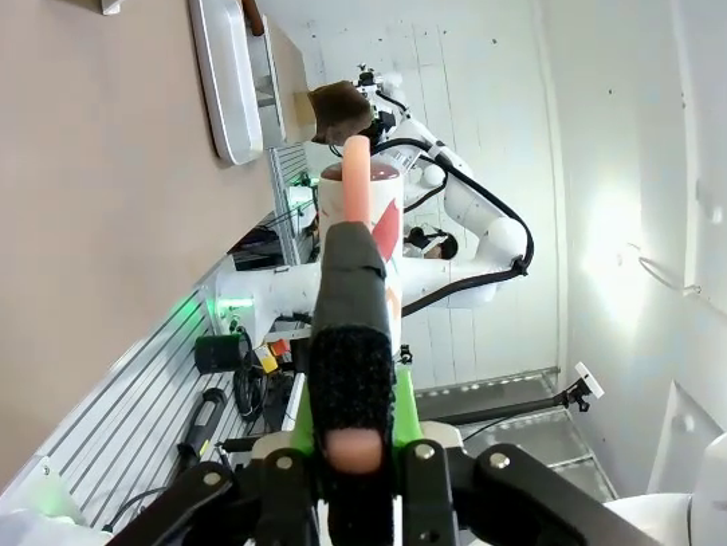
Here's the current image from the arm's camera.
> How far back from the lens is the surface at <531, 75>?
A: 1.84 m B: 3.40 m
B
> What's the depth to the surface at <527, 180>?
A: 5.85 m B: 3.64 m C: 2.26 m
B
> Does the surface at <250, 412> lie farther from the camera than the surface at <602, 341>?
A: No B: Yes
A
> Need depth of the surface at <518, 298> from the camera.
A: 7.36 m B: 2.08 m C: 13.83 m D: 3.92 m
D
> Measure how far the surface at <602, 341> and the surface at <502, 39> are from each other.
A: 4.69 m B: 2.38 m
B
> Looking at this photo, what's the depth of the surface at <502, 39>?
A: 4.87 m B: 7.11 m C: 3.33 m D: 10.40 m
C
